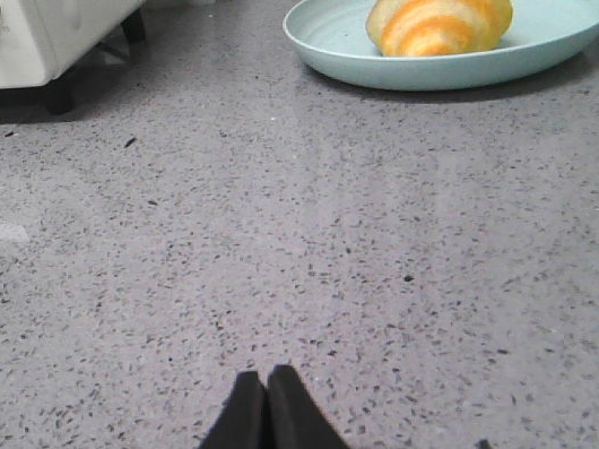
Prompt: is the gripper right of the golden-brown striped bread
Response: no

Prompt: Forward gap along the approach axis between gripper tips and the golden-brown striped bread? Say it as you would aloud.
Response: nine inches

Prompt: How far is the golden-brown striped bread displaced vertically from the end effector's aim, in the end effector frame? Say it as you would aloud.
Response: up: three inches

